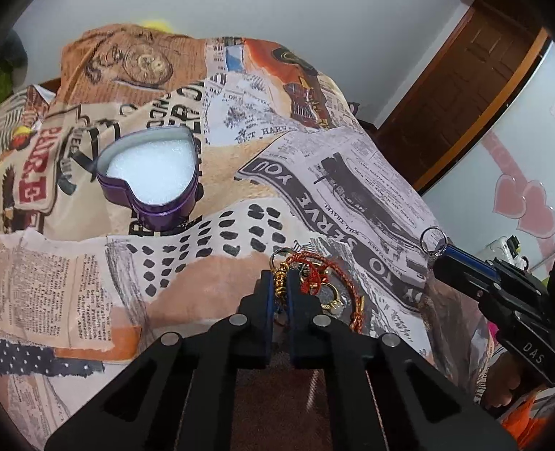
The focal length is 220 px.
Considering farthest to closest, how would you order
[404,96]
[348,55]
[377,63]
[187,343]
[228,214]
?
[404,96], [377,63], [348,55], [228,214], [187,343]

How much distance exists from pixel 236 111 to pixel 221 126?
0.130 ft

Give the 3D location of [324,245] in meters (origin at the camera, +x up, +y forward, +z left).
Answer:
(-0.015, 0.166, -0.035)

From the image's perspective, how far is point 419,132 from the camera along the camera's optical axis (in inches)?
58.54

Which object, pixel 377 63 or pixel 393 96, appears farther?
pixel 393 96

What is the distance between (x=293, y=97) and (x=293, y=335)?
1.607 ft

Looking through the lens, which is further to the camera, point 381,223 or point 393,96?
point 393,96

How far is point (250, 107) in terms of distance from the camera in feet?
1.033

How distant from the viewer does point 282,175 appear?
190 millimetres

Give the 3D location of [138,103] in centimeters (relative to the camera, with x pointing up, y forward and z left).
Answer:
(22.4, 30.6, 26.0)

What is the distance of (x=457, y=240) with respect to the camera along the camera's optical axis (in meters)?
0.871

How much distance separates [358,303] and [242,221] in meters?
0.097

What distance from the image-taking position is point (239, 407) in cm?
8.0

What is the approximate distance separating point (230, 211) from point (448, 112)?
76.91 inches

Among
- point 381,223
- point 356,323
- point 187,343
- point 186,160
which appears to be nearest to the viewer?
point 187,343

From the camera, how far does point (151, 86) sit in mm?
333

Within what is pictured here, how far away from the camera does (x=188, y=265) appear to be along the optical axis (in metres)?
0.131

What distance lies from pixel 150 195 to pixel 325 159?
18.9 centimetres

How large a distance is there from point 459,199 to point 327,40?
4.157ft

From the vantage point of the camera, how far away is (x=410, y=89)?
1.468m

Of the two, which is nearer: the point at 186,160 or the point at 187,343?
the point at 187,343

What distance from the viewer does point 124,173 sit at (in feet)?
0.504

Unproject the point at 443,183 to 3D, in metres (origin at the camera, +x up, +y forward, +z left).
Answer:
(0.222, 0.947, -0.902)
